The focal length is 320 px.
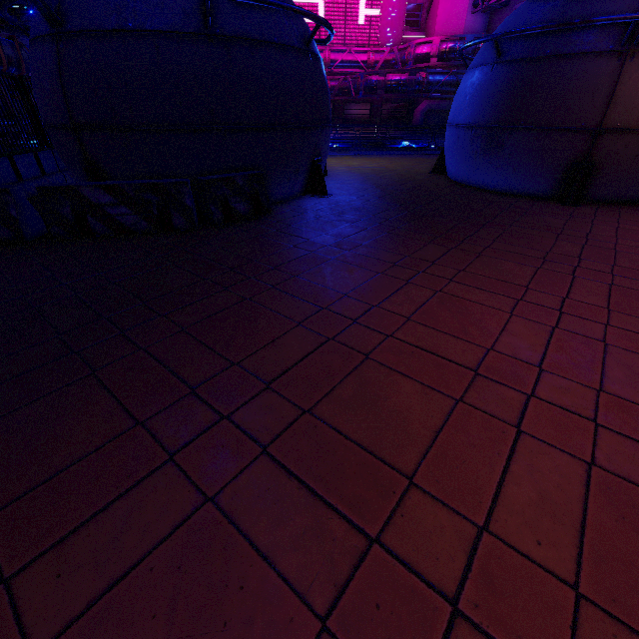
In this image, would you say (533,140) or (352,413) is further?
(533,140)

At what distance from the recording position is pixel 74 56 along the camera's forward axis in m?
6.06

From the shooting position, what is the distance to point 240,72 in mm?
6410

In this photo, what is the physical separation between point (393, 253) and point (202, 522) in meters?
4.66

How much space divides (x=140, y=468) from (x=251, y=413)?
31.1 inches

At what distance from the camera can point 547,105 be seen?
802cm

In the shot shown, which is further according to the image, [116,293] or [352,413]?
[116,293]

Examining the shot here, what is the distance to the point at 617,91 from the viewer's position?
731 cm

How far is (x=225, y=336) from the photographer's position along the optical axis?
3334 millimetres

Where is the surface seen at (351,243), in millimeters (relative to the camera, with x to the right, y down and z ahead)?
(590, -1388, 5805)

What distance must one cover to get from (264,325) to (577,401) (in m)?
2.93

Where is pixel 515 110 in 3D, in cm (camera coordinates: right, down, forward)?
(524, -559, 853)

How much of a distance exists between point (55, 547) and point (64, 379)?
1.51m

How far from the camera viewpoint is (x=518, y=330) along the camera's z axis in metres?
3.47

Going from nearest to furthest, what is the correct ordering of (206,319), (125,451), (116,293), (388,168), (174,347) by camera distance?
(125,451)
(174,347)
(206,319)
(116,293)
(388,168)

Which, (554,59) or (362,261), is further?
(554,59)

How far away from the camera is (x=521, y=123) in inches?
334

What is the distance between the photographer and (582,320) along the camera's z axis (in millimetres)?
3650

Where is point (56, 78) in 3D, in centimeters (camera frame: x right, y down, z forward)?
(-521, -478, 633)

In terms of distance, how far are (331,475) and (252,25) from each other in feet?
27.3

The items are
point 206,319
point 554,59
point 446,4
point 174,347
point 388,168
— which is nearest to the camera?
point 174,347

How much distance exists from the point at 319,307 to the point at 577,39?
377 inches

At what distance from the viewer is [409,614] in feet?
4.90
